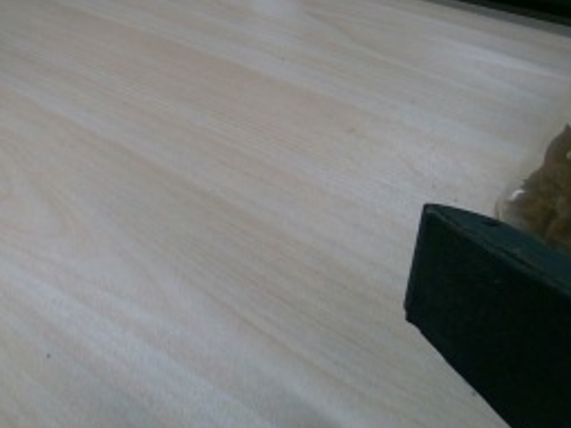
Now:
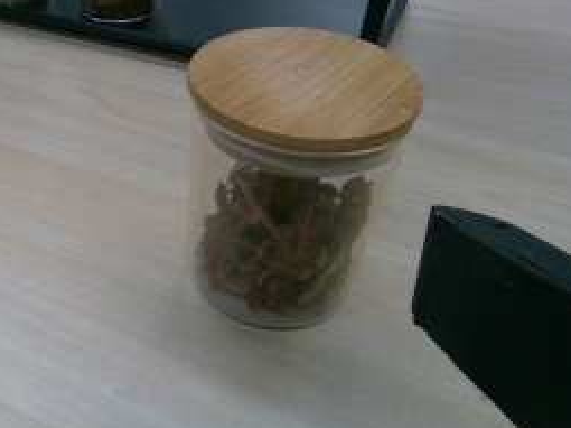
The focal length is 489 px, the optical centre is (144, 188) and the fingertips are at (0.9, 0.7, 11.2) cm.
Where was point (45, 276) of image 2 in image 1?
[313, 212]
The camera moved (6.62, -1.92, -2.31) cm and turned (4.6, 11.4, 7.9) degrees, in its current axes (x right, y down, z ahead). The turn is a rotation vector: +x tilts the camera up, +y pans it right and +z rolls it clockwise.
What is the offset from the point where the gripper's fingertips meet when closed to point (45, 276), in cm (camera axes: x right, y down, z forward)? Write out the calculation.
In image 1: (313, 212)
Lens distortion: small
With the camera's turn undone = (313, 212) rotated by (-4.6, -11.4, -7.9) degrees = (215, 234)
Parallax in x = 215 - 45 = 170 px
Pixels from centre = 215 - 144 = 71 px
Depth = (focal length · move right - pixels from centre · move ahead) / parallax = (489 · 6.62 - 71 · (-2.31)) / 170 = (3237.18 - (-164.01)) / 170 = 3401.19 / 170 = 20.0 cm
Right of the camera = (x - centre x) · depth / focal length = (45 - 144) · 20.0 / 489 = -4.0 cm
Down from the camera = (y - centre y) · depth / focal length = (276 - 188) · 20.0 / 489 = 3.6 cm
Offset = (right, down, depth) - fingertips = (-4.0, 3.6, 20.0) - (0.9, 0.7, 11.2) = (-4.9, 2.9, 8.8) cm
If I closed now, would that point be between the fingertips? no
